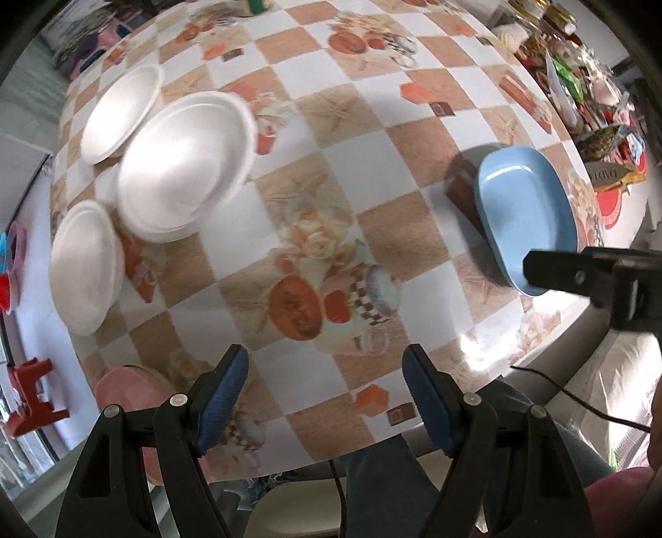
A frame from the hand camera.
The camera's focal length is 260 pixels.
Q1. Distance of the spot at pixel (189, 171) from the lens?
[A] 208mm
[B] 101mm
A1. A

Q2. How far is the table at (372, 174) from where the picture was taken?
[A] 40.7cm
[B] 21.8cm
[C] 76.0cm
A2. B

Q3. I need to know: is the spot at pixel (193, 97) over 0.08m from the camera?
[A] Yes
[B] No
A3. A

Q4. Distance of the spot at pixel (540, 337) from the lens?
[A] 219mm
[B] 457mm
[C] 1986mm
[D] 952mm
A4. A

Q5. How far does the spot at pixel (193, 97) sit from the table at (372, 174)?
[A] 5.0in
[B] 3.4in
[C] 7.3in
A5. C

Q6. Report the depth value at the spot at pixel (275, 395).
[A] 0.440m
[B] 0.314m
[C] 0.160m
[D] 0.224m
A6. D

